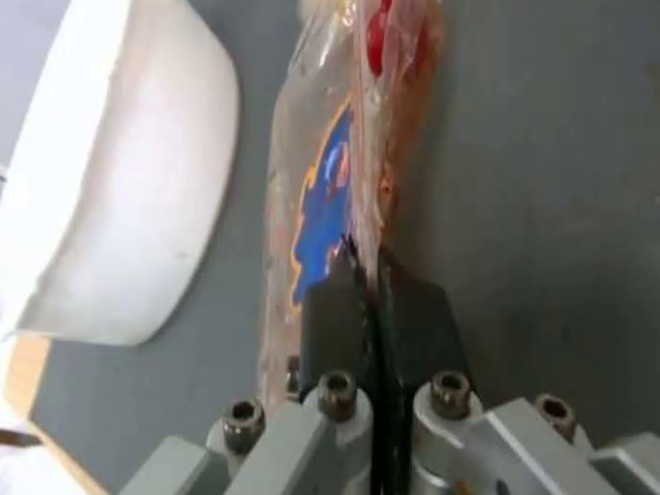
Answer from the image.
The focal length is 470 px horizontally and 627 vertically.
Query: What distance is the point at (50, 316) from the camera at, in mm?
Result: The point at (50, 316) sits about 250 millimetres away.
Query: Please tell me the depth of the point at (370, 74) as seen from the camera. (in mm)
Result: 138 millimetres or so.
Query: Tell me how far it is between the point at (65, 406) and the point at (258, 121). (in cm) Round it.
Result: Looks like 28 centimetres.
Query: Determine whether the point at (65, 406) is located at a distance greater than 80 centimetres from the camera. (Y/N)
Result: N
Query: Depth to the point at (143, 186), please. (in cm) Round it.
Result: Close to 25 centimetres.
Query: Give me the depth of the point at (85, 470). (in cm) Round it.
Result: Somewhere near 36 centimetres.
